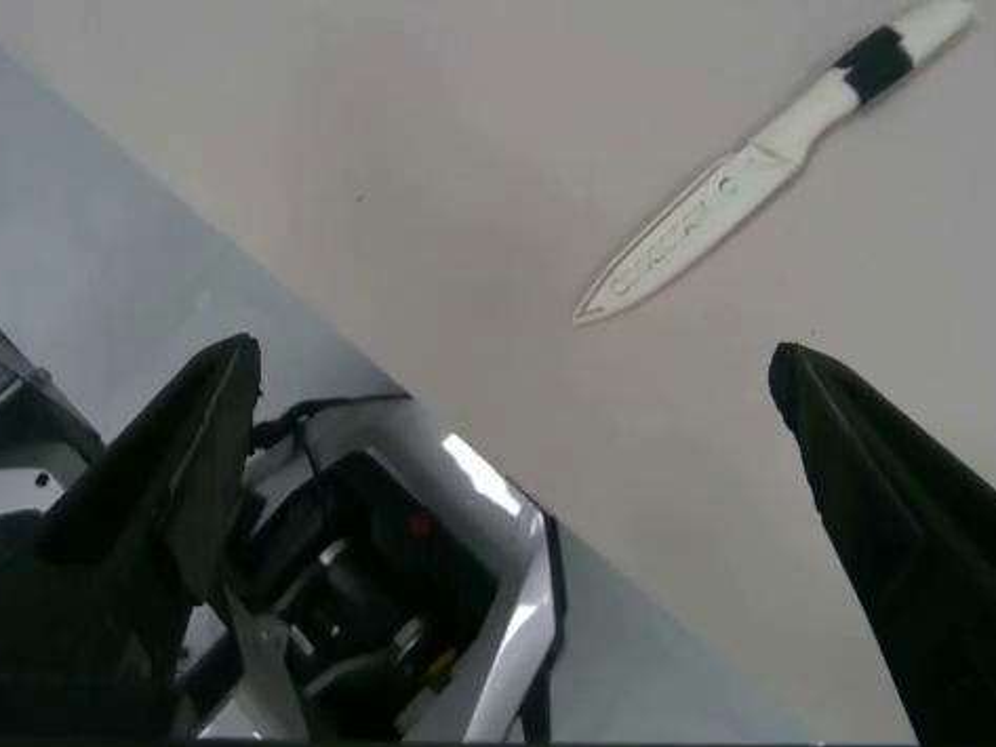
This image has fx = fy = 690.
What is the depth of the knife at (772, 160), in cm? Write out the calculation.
Real span ≈ 2.7 cm
Edge pixels: (753, 137), (790, 180)
Apparent span = sqrt((790 - 753)^2 + (180 - 137)^2) = 57 px
Depth = focal length * real span / apparent span = 690 * 2.7 / 57 = 32.7 cm
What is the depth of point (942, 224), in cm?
29.1
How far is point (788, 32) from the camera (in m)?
0.33
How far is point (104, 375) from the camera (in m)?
1.43
